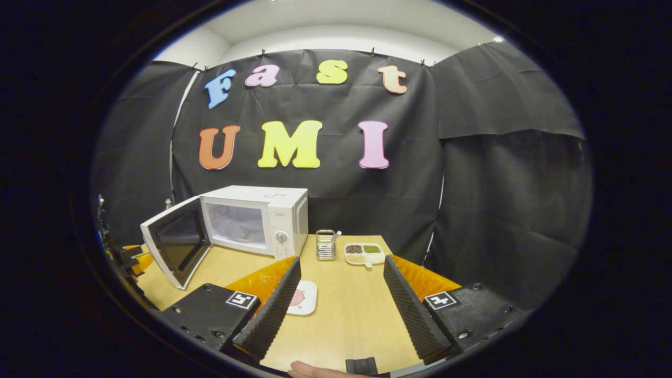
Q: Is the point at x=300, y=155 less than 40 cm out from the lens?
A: No
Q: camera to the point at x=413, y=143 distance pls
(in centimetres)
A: 88.5
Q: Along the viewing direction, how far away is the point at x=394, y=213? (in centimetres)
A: 93.6
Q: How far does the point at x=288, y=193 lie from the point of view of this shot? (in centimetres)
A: 69.7
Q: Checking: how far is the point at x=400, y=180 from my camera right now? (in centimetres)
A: 91.2
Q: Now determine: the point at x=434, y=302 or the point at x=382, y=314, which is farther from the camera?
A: point at x=382, y=314
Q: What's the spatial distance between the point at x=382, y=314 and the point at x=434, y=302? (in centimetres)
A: 39.1
